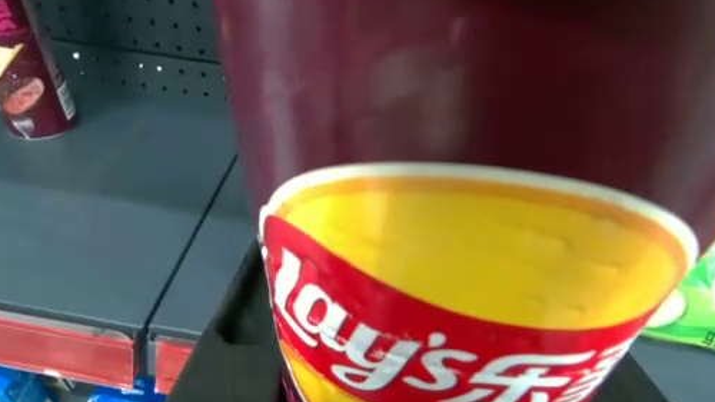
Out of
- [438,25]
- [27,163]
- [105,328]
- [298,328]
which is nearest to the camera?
[438,25]

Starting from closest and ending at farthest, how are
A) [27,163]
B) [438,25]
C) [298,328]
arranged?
1. [438,25]
2. [298,328]
3. [27,163]

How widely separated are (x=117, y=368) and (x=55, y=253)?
108 mm

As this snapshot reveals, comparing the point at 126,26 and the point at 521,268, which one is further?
the point at 126,26

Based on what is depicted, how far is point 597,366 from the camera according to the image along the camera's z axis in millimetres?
58

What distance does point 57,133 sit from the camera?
1.481ft

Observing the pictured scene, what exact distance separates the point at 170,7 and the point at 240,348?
1.450 feet

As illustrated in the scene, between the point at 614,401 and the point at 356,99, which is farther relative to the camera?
the point at 614,401

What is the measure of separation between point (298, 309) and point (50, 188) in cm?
43.9

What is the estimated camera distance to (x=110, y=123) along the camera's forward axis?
0.473 m

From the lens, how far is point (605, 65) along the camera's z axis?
0.037 metres

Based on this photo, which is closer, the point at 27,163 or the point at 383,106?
the point at 383,106

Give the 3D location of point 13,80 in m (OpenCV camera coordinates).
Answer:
(-0.295, -0.103, 0.407)

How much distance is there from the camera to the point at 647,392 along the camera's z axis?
78mm

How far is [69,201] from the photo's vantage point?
40.2 cm

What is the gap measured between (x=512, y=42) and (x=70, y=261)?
1.322ft

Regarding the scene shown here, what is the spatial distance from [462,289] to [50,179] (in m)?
0.466

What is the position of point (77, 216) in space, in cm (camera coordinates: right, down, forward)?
(-23.3, 1.3, 39.1)

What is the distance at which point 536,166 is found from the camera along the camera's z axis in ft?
0.136

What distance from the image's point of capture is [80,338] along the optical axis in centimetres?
32.5

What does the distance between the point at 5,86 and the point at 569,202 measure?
49.9 cm

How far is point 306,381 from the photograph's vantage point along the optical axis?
66 mm

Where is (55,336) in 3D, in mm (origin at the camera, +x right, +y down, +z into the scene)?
(-214, 96, 328)
